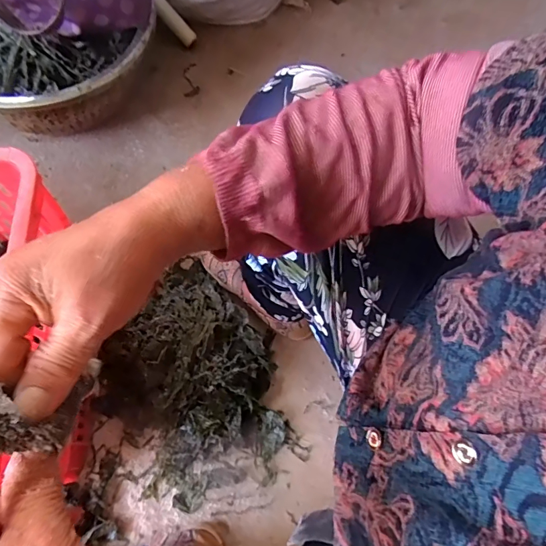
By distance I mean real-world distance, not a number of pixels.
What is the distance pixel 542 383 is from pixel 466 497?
8.1 centimetres

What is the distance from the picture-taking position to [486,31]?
125.5 cm

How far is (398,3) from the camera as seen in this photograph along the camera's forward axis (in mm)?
1064

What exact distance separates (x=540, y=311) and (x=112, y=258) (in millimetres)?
192

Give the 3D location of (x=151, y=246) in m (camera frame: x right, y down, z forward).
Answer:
(-0.057, -0.012, 0.190)

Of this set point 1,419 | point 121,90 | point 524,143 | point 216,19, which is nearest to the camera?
point 1,419

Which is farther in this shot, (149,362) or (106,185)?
(106,185)

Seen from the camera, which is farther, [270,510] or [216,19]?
[216,19]

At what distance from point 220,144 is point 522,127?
14.6 cm

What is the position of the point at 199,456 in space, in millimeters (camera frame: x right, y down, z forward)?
(-108, 268, 592)

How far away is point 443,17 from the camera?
3.618 ft

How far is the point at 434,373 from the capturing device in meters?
0.257

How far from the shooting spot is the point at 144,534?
21.77 inches

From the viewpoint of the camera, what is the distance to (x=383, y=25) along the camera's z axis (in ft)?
3.479

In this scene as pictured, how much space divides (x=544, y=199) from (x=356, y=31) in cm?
96.9

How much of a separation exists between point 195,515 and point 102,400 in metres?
0.214

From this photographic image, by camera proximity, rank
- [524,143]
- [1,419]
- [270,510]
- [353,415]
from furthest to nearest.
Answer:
[270,510]
[353,415]
[524,143]
[1,419]

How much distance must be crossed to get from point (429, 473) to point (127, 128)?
31.78 inches

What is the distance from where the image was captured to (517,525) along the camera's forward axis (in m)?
0.190

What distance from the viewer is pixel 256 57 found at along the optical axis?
0.950 metres

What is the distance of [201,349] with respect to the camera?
60.0cm

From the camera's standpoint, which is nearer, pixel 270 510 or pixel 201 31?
pixel 270 510

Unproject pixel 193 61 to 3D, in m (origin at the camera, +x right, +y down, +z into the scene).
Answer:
(-0.182, -0.474, 0.929)
